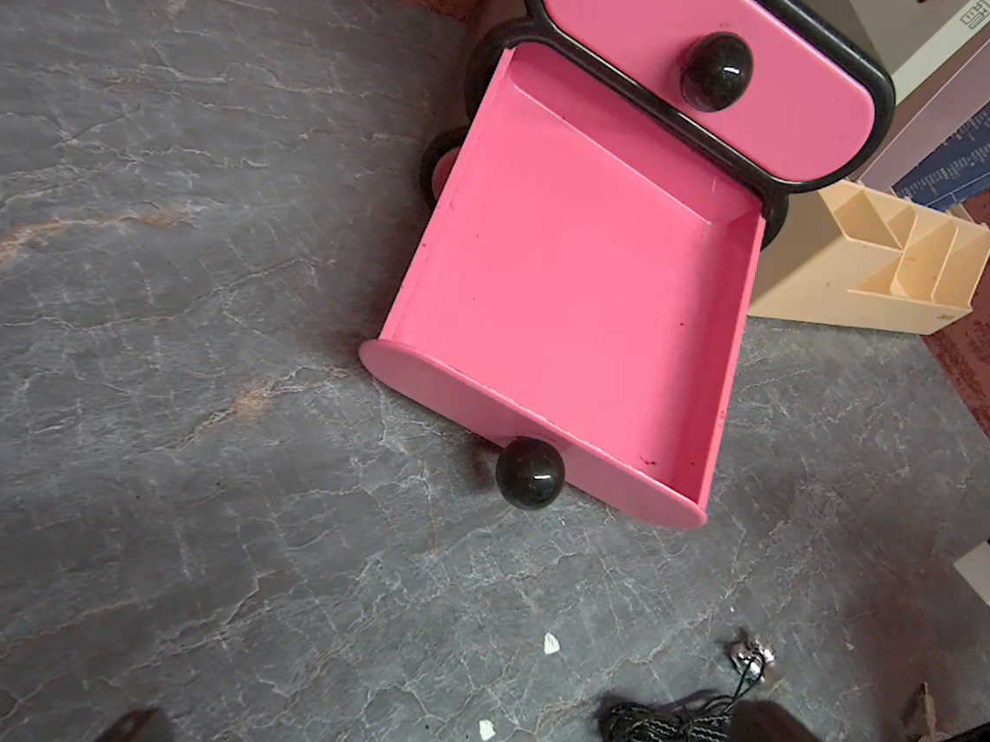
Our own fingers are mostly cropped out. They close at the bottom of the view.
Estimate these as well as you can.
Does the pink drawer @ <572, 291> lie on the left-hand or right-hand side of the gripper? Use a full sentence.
With respect to the fingers, the pink drawer @ <572, 291> is located on the right.

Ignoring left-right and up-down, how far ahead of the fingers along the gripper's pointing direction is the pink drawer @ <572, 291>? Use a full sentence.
Projected onto the approach axis, the distance from the fingertips to the pink drawer @ <572, 291> comes to 9.5 inches.

